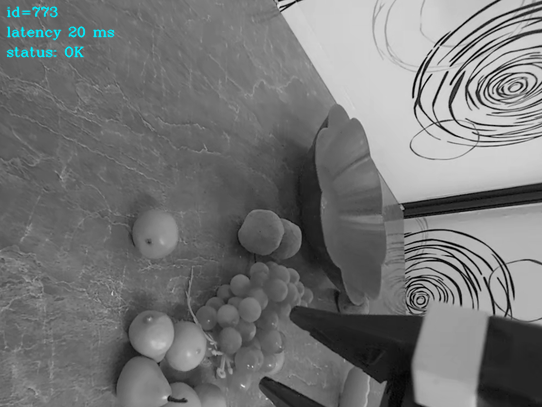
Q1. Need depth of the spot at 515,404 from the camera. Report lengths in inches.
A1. 5.1 inches

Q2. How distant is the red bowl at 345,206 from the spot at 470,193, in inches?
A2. 18.8 inches

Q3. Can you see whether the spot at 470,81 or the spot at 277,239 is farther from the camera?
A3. the spot at 470,81

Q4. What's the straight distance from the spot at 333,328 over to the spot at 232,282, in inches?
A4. 4.2 inches

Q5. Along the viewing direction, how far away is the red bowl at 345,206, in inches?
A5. 24.4 inches

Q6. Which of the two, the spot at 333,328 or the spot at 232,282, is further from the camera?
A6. the spot at 232,282

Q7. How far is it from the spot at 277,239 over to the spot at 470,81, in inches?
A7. 19.9 inches

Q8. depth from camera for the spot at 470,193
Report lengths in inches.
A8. 37.6 inches

